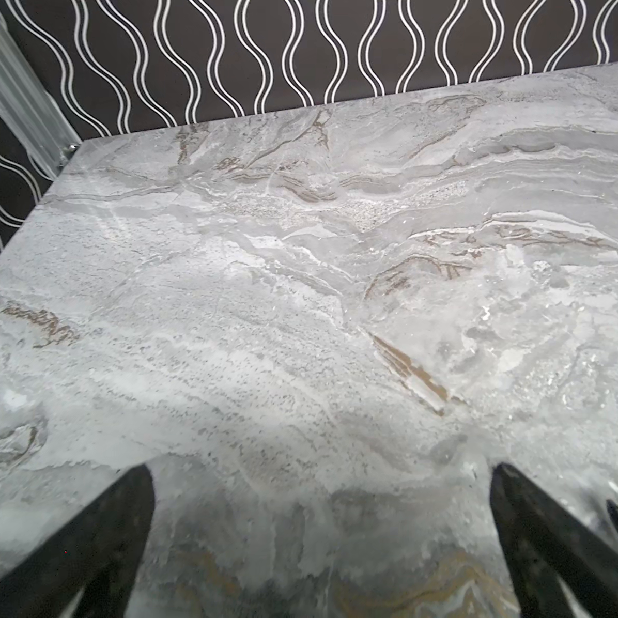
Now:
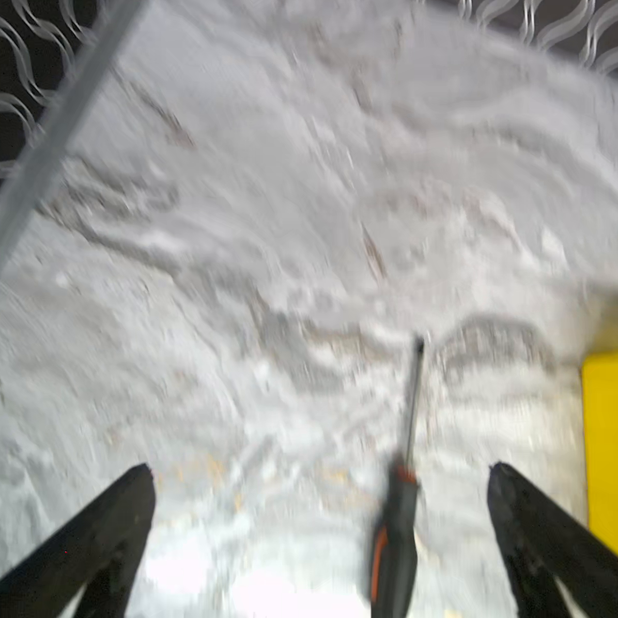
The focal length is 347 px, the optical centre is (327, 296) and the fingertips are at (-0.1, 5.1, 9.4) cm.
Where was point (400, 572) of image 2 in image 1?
out of view
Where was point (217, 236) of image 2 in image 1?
[111, 466]
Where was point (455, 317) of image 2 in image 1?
out of view
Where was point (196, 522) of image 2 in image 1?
out of view
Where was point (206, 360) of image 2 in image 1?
out of view
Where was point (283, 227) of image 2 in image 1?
[234, 393]
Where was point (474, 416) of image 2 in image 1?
out of view
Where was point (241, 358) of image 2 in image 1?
out of view
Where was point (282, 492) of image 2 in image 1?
out of view
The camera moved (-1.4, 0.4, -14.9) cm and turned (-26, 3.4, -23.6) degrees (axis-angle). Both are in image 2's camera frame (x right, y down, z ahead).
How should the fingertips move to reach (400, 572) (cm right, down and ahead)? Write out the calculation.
Same point in image 1: out of view, so can't triangulate
Depth by eye ≈ 25.0 cm
Right of the camera ≈ 5.3 cm
Down from the camera ≈ 18.6 cm
From the fingertips = (right, down, depth) - fingertips = (5.3, 18.6, 25.0) - (-0.1, 5.1, 9.4) = (5.4, 13.5, 15.6) cm
Between the fingers? no
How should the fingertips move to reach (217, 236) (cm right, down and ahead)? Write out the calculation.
Same point in image 1: (111, 466)
Lens distortion: small
With the camera's turn undone = (111, 466) rotated by (26, -3.4, 23.6) degrees = (76, 204)
Parallax in x = 76 - 217 = -141 px
Pixels from centre = 76 - 327 = -251 px
Depth = (focal length * move right - pixels from centre * move ahead) / parallax = (347 * (-1.4) - (-251) * (-14.9)) / (-141) = (-485.8 - 3739.9) / (-141) = -4225.7 / (-141) = 30.0 cm
Right of the camera ≈ -9.5 cm
Down from the camera ≈ -4.8 cm
From the fingertips = (right, down, depth) - fingertips = (-9.5, -4.8, 30.0) - (-0.1, 5.1, 9.4) = (-9.4, -9.9, 20.6) cm
Between the fingers? no
